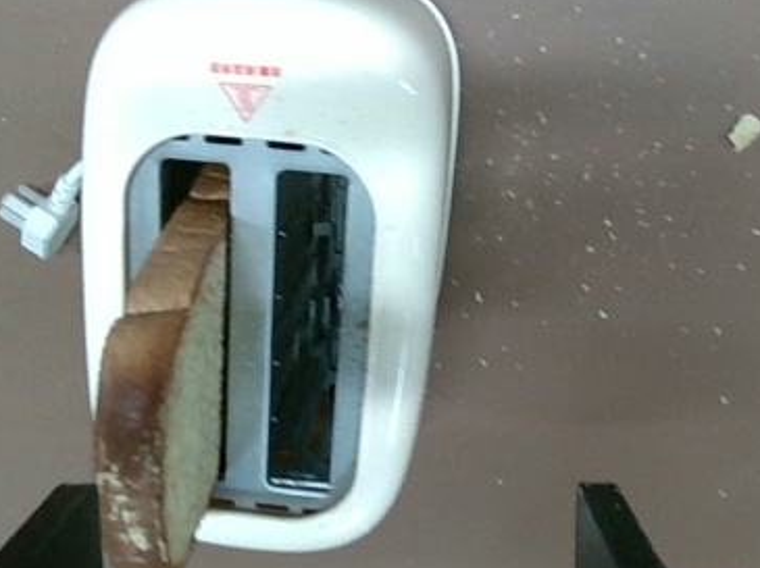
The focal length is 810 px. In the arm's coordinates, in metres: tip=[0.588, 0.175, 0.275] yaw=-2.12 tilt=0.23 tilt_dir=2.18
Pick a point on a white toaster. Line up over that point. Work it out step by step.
White toaster: at (273, 292)
Going straight down, the gripper lands at: (394, 273)
Gap right in the image ≈ -0.045 m
Gap up in the image ≈ -0.011 m
Image right, in the arm's axes = (cos(yaw), sin(yaw)) = (cos(-2.12), sin(-2.12)) = (-0.522, -0.853)
Image up, in the arm's axes = (-sin(yaw), cos(yaw)) = (0.853, -0.522)
Move = gap right × image right + gap up × image up = -0.045 × (-0.522, -0.853) + (-0.011) × (0.853, -0.522) = (0.014, 0.044) m
Goal = tip + move = (0.588, 0.175) + (0.014, 0.044) = (0.602, 0.219) m
Length of the move = √(0.014² + 0.044²) = 0.046 m
Lined up to begin with (within 0.02 m)? 0.046 ≥ 0.02, so no
